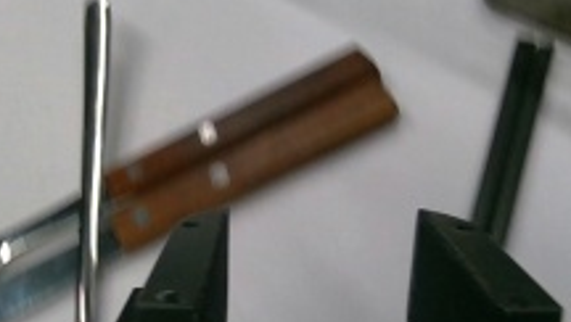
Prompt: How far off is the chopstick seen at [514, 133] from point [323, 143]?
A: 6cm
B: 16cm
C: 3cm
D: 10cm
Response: A

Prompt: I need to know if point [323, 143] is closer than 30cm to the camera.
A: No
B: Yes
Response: B

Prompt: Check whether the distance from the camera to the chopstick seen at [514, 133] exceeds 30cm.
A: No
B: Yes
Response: A

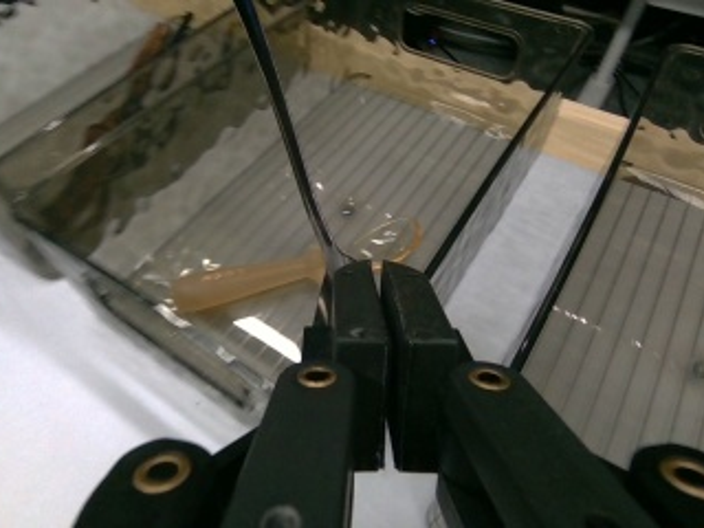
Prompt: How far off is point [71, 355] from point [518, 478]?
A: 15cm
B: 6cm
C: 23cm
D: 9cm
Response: C

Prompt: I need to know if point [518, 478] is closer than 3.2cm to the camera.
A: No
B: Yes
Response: A

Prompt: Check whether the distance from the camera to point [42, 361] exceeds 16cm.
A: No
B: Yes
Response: B

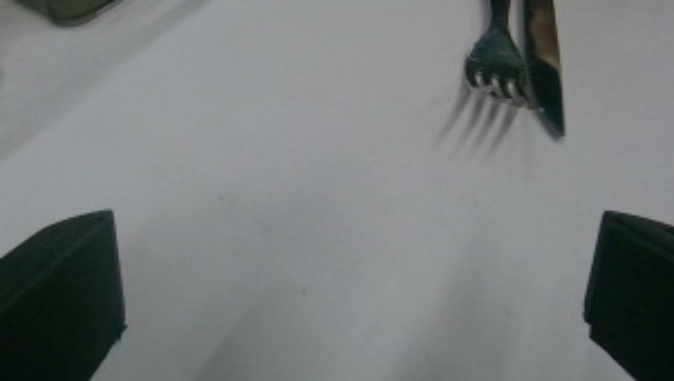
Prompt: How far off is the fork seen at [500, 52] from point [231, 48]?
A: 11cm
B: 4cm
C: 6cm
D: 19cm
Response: A

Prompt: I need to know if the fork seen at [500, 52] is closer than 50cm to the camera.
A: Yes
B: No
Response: A

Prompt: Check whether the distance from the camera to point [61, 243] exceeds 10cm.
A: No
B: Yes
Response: A

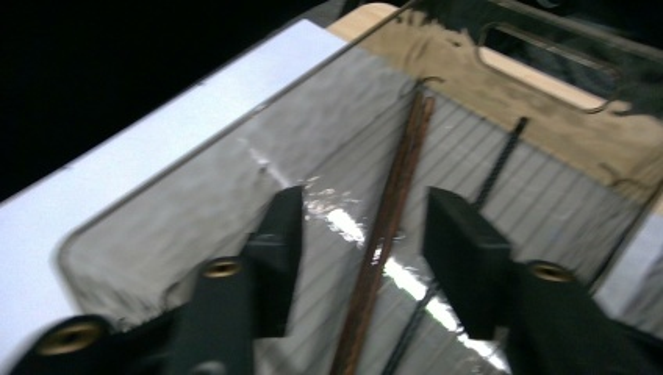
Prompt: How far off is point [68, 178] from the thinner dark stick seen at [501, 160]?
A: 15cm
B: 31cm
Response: B

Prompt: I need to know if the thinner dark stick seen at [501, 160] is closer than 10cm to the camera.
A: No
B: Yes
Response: A

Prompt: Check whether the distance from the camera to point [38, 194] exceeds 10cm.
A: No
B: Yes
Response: B

